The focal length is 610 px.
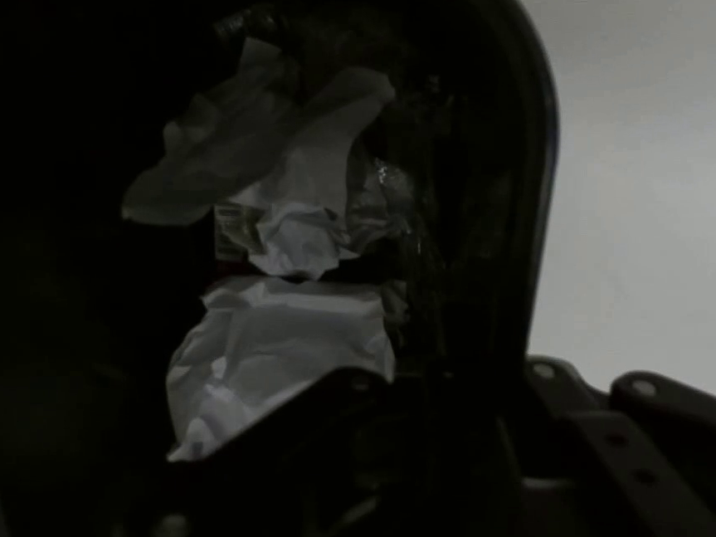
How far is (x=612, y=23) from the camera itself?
0.289 m

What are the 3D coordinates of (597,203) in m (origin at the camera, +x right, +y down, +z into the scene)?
(0.126, -0.034, 0.324)

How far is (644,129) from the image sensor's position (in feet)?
0.998

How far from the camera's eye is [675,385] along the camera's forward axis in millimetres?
122

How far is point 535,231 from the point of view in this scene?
0.386 ft

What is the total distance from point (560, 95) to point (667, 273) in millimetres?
113

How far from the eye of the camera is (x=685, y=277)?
32.8 centimetres

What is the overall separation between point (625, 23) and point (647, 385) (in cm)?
22.7

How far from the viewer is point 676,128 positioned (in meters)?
0.301

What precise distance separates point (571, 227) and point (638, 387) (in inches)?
8.77

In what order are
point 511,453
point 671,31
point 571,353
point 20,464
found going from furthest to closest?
point 571,353
point 671,31
point 20,464
point 511,453

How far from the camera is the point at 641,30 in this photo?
0.288 metres

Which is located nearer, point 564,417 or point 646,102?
point 564,417

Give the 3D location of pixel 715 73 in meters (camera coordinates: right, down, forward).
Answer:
(0.167, -0.091, 0.288)

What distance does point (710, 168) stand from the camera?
0.305m

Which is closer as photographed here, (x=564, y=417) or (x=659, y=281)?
(x=564, y=417)

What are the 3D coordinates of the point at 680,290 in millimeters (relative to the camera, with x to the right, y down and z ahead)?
(174, 12, 331)

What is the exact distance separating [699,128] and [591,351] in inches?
5.28

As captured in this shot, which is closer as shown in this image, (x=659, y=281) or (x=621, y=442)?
(x=621, y=442)

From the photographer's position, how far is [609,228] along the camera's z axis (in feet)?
1.073

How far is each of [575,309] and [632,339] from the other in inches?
1.43

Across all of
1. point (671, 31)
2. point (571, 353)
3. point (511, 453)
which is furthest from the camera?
point (571, 353)
